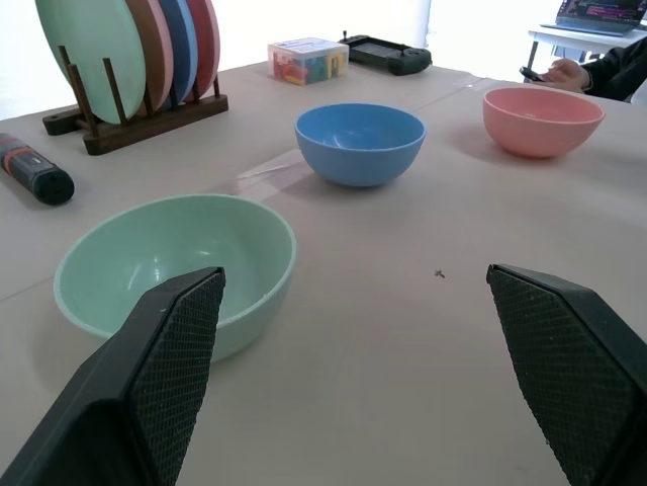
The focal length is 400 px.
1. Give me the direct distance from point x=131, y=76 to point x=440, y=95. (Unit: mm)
471
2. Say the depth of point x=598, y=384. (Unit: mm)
64
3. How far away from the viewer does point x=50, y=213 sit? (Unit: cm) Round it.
37
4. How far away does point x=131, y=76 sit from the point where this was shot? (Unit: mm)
467
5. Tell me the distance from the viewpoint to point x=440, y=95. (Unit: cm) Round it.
67
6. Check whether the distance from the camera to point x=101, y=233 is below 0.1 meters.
no
